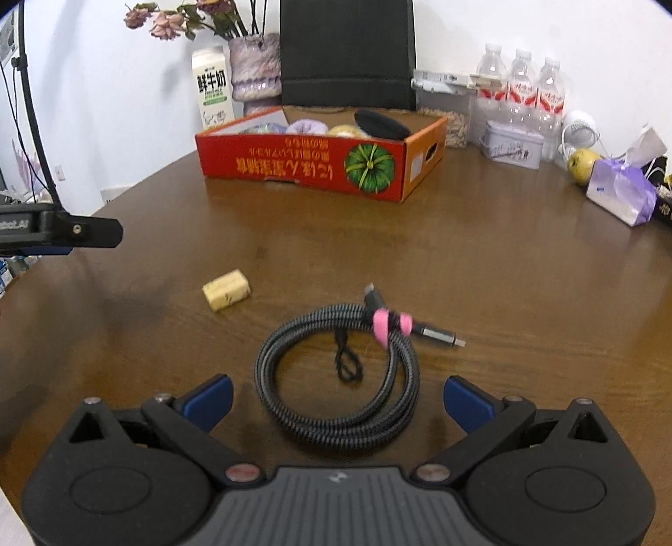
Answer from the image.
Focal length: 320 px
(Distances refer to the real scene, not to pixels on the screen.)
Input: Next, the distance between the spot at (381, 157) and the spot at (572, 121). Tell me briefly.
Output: roughly 462 millimeters
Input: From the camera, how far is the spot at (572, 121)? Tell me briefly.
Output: I'd estimate 450 millimeters.
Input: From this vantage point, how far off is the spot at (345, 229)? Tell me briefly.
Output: Somewhere near 304 millimeters.
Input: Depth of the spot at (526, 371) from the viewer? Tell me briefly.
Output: 167 millimeters.
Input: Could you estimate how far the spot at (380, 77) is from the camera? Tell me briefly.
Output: The depth is 499 millimeters.
